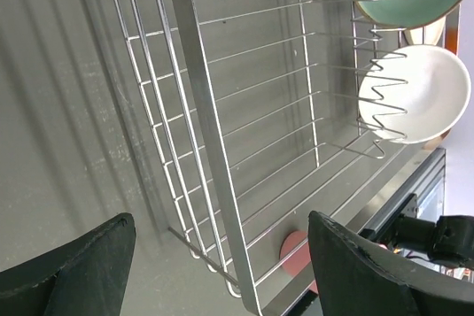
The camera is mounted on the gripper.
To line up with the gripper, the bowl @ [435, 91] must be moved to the left in this image.
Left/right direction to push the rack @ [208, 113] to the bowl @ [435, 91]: right.
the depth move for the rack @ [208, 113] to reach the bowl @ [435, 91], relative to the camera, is farther
